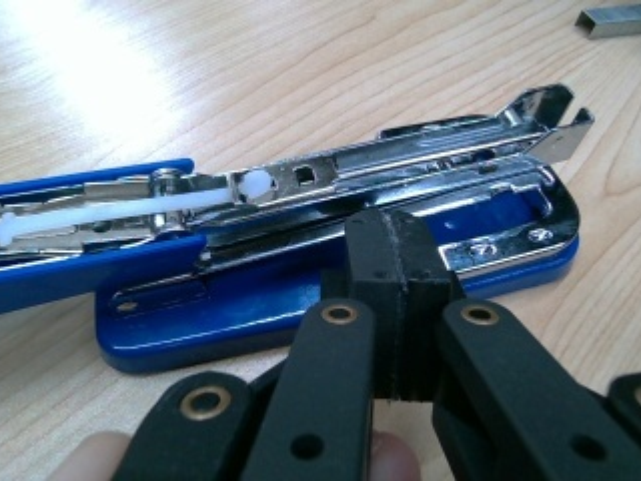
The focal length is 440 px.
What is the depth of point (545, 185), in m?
0.125
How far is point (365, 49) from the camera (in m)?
0.189
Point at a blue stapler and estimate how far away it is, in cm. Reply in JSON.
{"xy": [199, 249], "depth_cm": 9.2}
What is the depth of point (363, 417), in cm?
4.9
